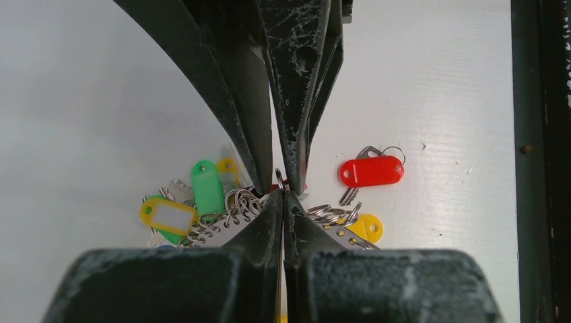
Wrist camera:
<question>What's the actual width across the yellow tag seen at <167, 215>?</question>
<answer>~2.2 centimeters</answer>
<question>The green tag seen at <207, 185>: how wide?</question>
<answer>~2.1 centimeters</answer>
<question>Tell me how long the green tag seen at <207, 185> is, end to end.</question>
<answer>~4.1 centimeters</answer>
<question>Would a 0.96 centimeters slot accommodate the red-tagged key seen at <374, 171> widthwise?</question>
<answer>no</answer>
<question>Tell me how long the red-tagged key seen at <374, 171> is, end to end.</question>
<answer>~5.0 centimeters</answer>
<question>Can you tell how far the red-tagged key seen at <374, 171> is from the camera?</question>
<answer>~22.2 centimeters</answer>
